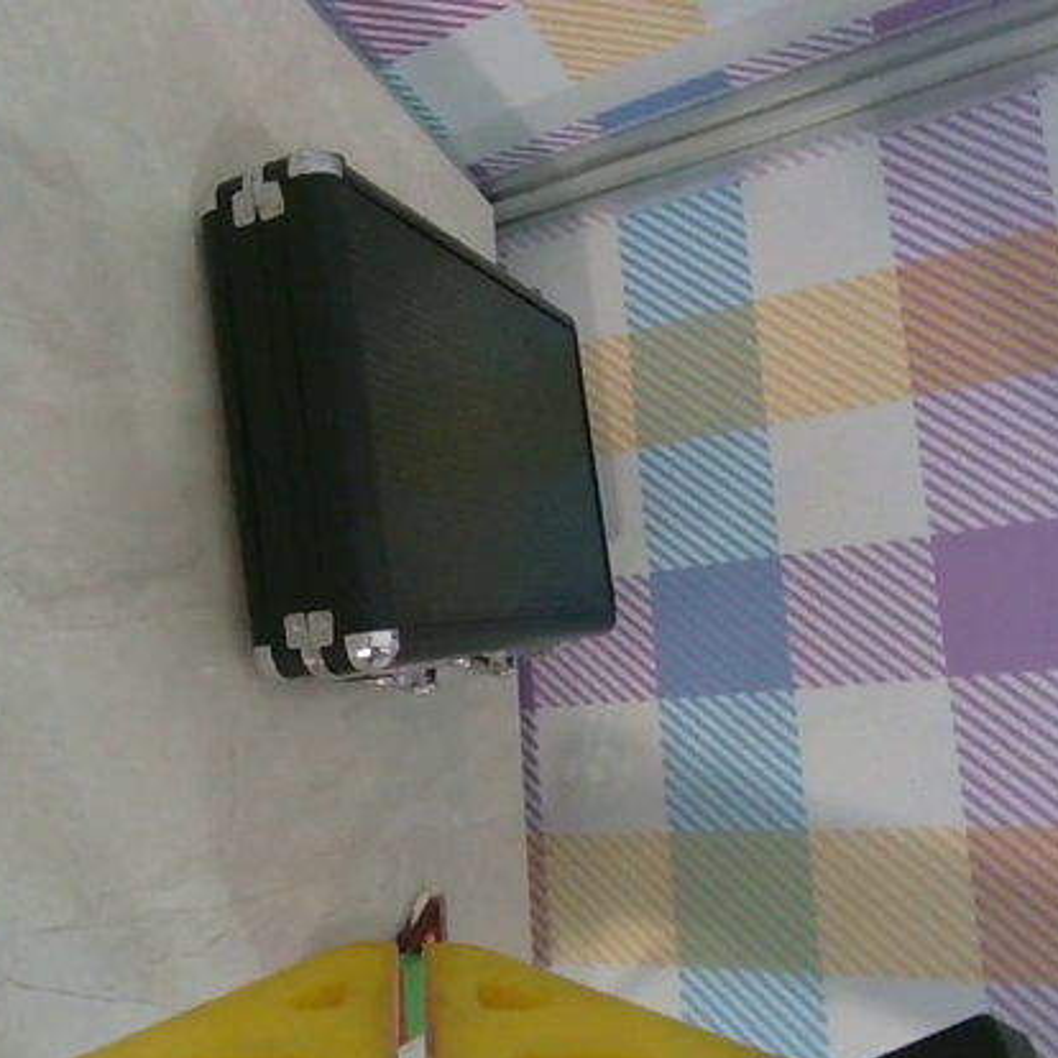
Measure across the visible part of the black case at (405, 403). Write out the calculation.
Real size ~ 19.8 cm
Endpoints: (379, 189), (438, 663)
Apparent size = sqrt((438 - 379)**2 + (663 - 189)**2) = 478 px
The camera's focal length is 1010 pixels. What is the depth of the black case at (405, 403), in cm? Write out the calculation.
Distance from the camera = focal length * real size / apparent size = 1010 * 19.8 / 478 = 41.8 cm
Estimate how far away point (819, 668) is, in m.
0.63
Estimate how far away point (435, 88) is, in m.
0.64
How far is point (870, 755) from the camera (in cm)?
61.0
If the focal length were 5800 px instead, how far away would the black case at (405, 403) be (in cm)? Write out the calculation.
Distance from the camera = focal length * real size / apparent size = 5800 * 19.8 / 478 = 240.3 cm
